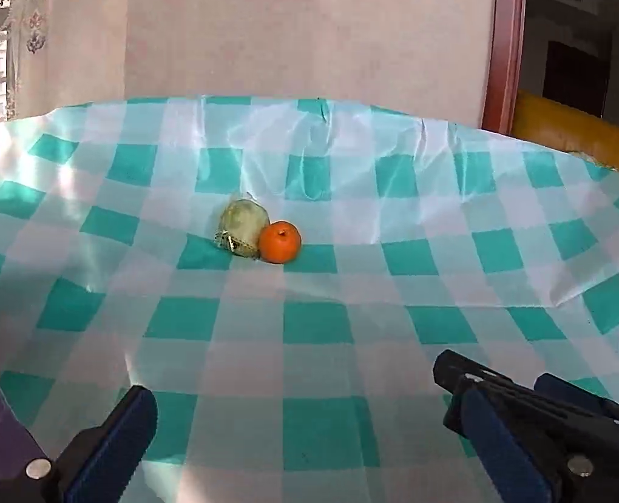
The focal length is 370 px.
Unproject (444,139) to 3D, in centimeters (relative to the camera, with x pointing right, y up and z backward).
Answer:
(18.1, 15.4, -46.7)

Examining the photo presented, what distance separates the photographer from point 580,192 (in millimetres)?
437

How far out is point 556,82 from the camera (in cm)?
308.4

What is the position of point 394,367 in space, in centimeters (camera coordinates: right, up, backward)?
(6.5, -8.8, -27.2)

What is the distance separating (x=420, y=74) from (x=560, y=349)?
0.690 metres

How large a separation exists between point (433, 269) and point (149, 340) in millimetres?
309

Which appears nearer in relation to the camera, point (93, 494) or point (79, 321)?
point (93, 494)

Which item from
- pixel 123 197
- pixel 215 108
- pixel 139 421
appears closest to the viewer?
pixel 139 421

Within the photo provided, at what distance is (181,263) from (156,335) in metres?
0.119

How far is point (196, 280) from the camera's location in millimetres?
367

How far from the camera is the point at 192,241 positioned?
16.12 inches

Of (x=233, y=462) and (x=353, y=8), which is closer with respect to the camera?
(x=233, y=462)

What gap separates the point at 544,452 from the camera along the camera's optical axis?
0.210 feet

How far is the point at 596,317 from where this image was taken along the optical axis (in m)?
0.329

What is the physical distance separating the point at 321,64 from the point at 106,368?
2.723ft

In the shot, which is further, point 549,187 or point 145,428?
point 549,187

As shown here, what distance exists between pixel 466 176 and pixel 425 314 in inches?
9.04

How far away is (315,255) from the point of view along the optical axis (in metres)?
0.427

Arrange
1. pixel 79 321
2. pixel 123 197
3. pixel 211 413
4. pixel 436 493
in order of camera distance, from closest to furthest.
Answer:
pixel 436 493
pixel 211 413
pixel 79 321
pixel 123 197

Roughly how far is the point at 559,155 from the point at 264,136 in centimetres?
43.2

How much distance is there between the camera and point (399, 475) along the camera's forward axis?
185 mm

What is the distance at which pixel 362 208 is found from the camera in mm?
461

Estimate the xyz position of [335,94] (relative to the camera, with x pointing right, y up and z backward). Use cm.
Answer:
(6.4, 38.7, -86.0)
